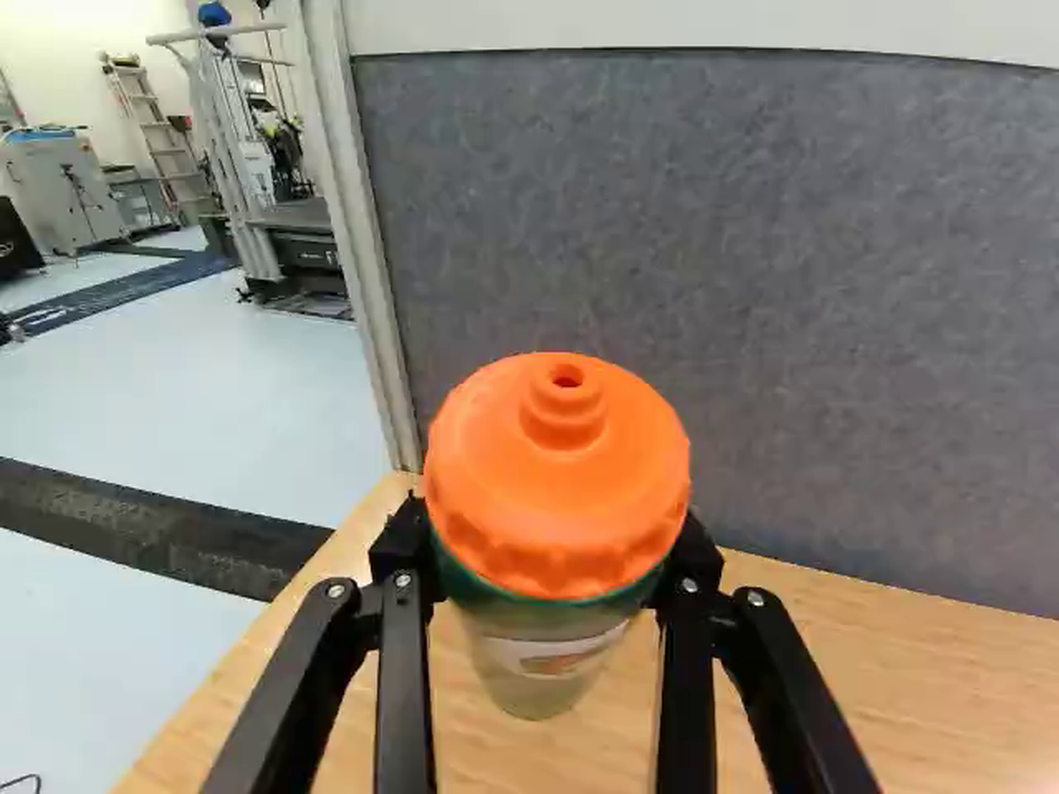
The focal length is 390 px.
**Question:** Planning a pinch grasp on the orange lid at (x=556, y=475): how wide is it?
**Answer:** 6.4 centimetres

